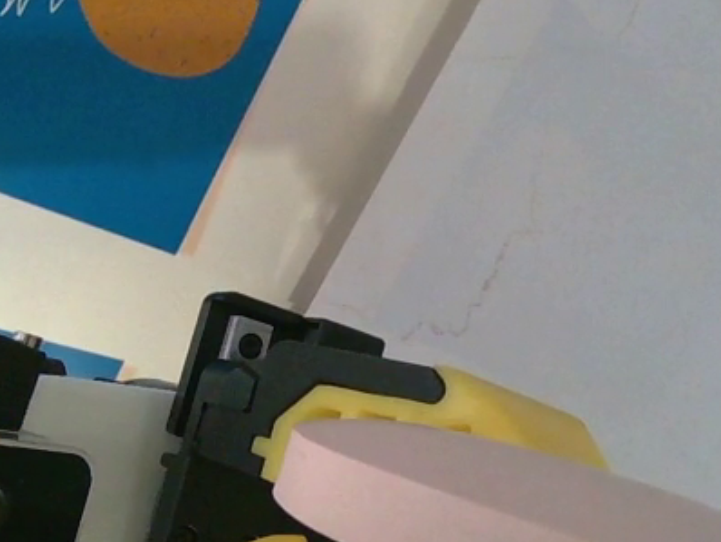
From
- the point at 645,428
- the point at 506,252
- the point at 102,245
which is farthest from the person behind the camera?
the point at 102,245

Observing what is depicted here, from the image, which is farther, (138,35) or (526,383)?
(138,35)

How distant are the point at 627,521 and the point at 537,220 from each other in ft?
1.535

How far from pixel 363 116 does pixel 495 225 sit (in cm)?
23.4

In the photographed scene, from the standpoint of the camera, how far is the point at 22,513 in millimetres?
118

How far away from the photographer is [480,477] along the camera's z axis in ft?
0.234

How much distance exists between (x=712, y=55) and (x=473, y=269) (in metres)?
0.215

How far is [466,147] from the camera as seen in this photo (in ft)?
1.994

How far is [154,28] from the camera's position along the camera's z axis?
23.87 inches

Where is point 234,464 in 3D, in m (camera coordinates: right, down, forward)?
(-0.024, 0.038, 0.136)

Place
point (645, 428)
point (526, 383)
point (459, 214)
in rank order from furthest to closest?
point (459, 214)
point (526, 383)
point (645, 428)

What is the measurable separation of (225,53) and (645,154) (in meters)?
0.370

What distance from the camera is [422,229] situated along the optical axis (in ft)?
2.021

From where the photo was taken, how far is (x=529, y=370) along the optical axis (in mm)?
476

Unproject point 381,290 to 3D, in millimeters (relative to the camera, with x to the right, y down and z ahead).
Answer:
(19, 18, 635)

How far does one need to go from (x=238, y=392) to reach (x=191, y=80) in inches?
21.43

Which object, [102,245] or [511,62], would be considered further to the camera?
[102,245]

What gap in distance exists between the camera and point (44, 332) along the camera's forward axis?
2.190ft

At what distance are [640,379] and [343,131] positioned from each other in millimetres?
412

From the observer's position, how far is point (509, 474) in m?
0.076

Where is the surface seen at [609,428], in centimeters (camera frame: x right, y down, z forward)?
(14.8, 9.4, 41.6)

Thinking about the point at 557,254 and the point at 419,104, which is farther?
the point at 419,104

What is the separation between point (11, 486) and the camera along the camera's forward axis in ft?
0.383
